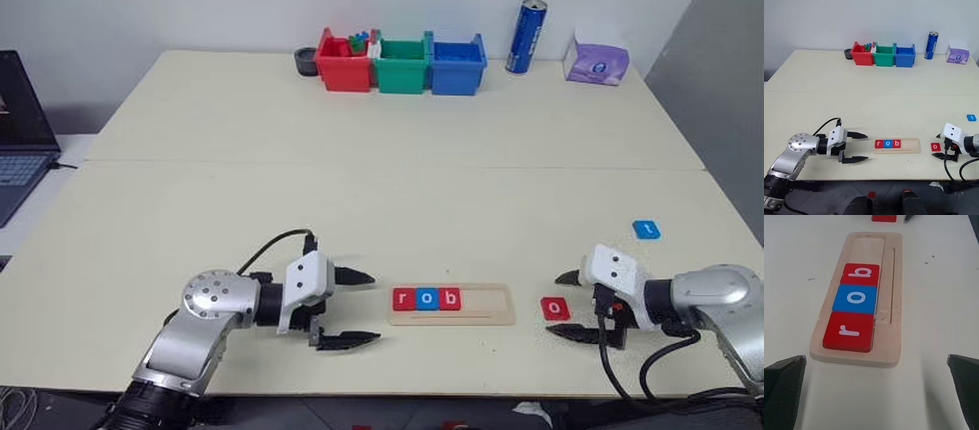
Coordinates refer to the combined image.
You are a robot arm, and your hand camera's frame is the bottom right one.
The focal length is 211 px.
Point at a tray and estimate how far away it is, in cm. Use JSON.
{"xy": [865, 242], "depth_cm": 21.5}
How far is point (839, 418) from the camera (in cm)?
11.1
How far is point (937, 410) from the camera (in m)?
0.11
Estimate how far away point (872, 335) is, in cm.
13.4
